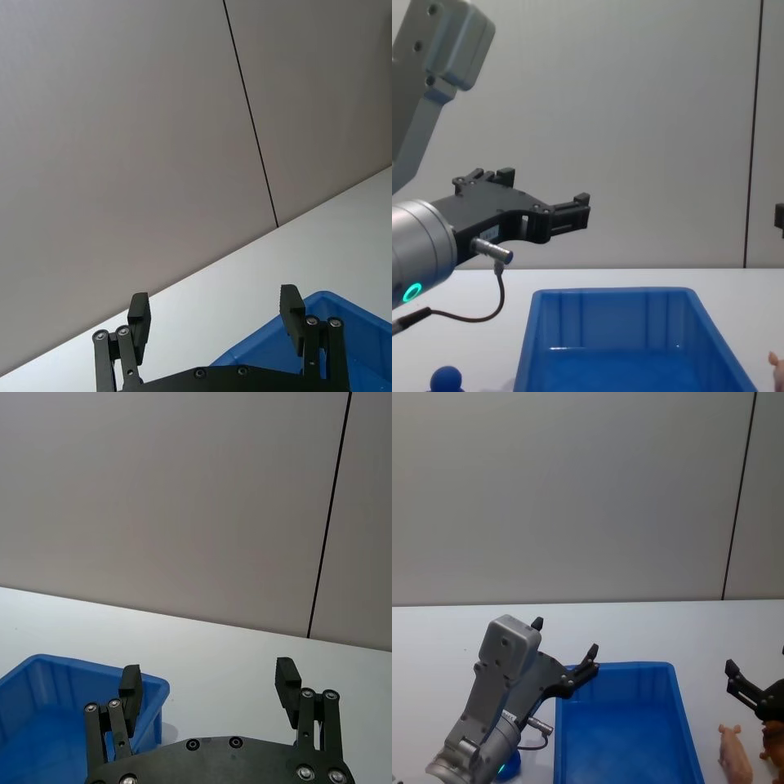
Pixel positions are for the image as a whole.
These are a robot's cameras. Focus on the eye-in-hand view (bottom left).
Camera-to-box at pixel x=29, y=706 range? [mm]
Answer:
376 millimeters
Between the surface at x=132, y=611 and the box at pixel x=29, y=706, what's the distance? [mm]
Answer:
273 millimeters
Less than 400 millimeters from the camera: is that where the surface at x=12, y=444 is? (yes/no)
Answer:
no
